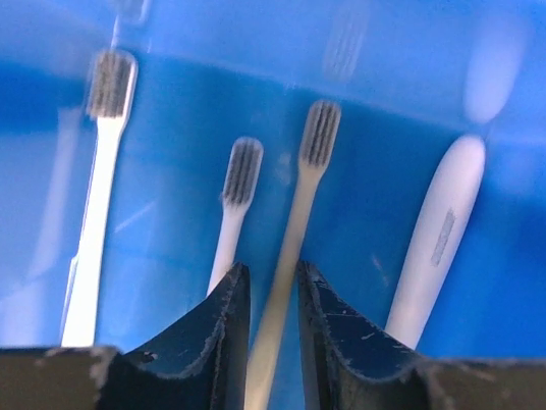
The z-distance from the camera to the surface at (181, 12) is five inches.
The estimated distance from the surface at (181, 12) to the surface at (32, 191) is three inches.
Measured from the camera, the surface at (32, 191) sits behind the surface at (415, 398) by five inches.
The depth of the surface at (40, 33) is six inches.
